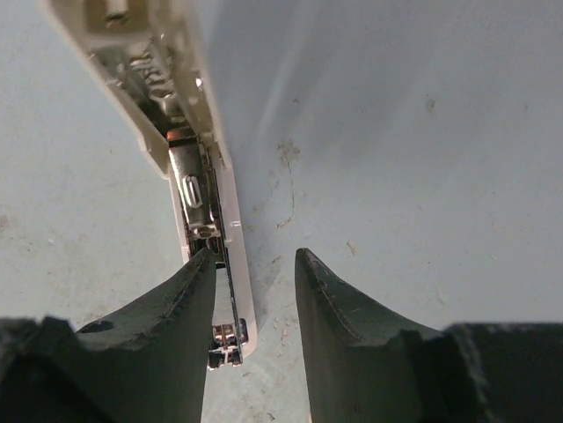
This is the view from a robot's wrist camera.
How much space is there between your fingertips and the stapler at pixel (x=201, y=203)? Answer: Roughly 0.030 meters.
